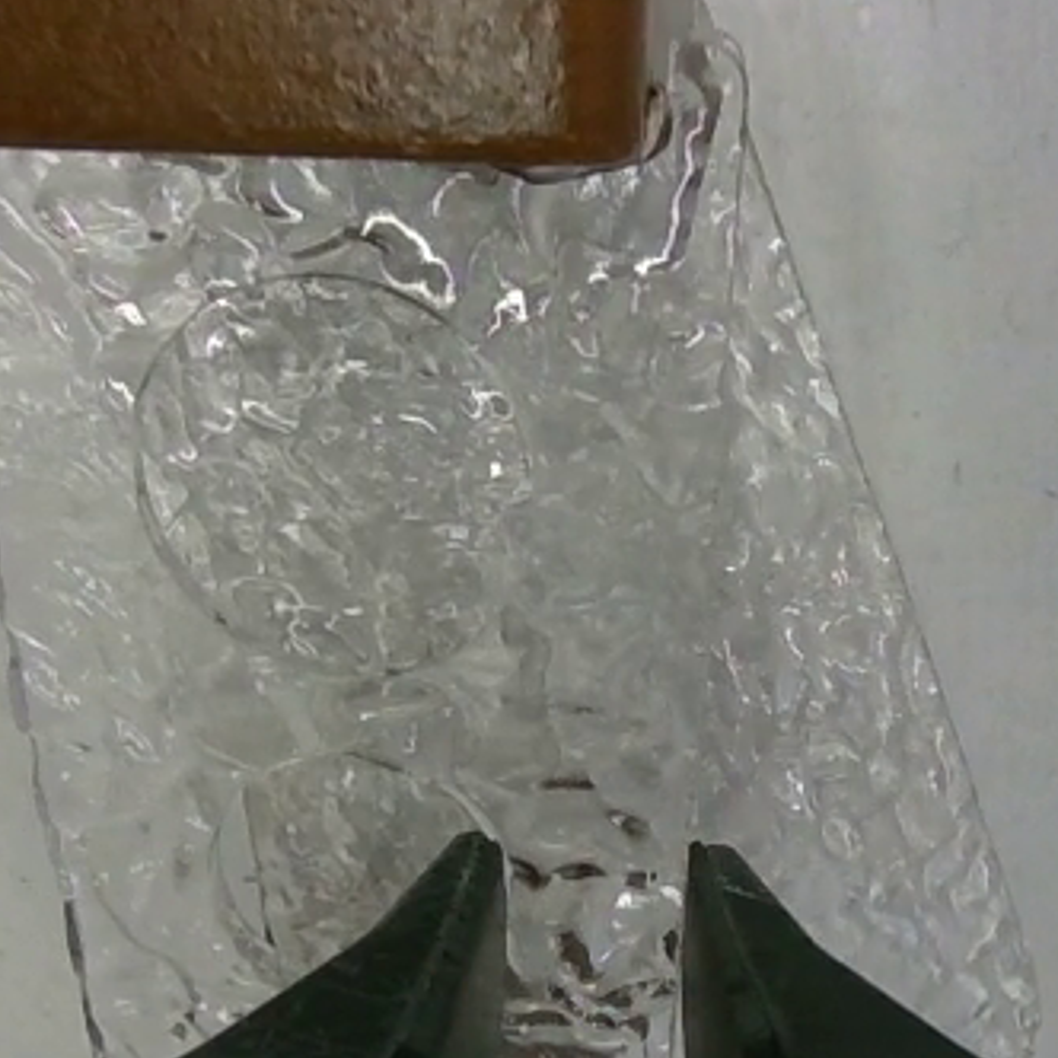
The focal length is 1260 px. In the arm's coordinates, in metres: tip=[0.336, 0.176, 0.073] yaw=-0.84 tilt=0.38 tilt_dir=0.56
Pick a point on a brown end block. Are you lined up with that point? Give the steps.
Brown end block: pixel (441, 58)
Where the gripper would land: (569, 631)
Offset right in the image ≈ -0.011 m
Offset up in the image ≈ 0.086 m
Image right, in the arm's axes = (cos(yaw), sin(yaw)) = (cos(-0.84), sin(-0.84)) = (0.667, -0.745)
Image up, in the arm's axes = (-sin(yaw), cos(yaw)) = (0.745, 0.667)
Move = offset right × image right + offset up × image up = -0.011 × (0.667, -0.745) + 0.086 × (0.745, 0.667) = (0.057, 0.066) m
New position = tip + move = (0.336, 0.176) + (0.057, 0.066) = (0.393, 0.242) m
Distance to move = √(0.057² + 0.066²) = 0.087 m
Lined up (within 0.02 m)? 0.087 ≥ 0.02, so no
